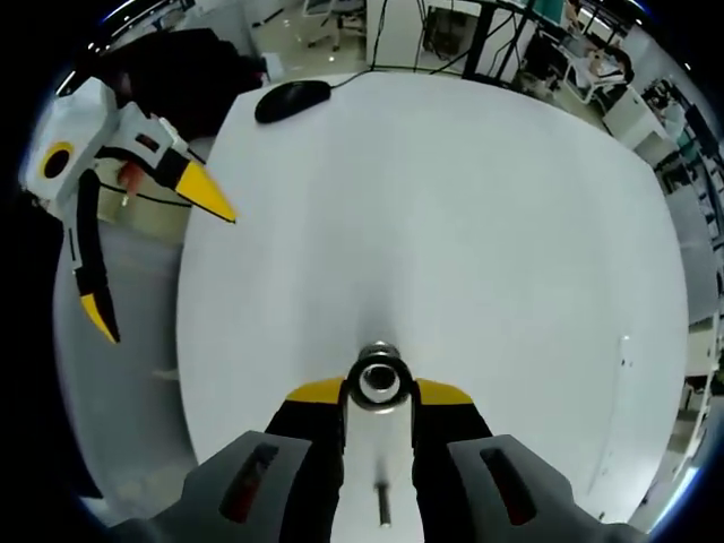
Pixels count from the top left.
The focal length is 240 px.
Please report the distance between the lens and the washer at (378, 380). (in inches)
The camera is 5.2 inches from the washer at (378, 380).
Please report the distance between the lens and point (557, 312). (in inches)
The camera is 7.9 inches from point (557, 312).
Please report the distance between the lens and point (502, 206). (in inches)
The camera is 8.9 inches from point (502, 206).
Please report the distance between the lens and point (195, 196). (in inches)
The camera is 4.3 inches from point (195, 196).
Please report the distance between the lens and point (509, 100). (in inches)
The camera is 10.8 inches from point (509, 100).
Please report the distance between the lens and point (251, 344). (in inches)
The camera is 7.8 inches from point (251, 344).
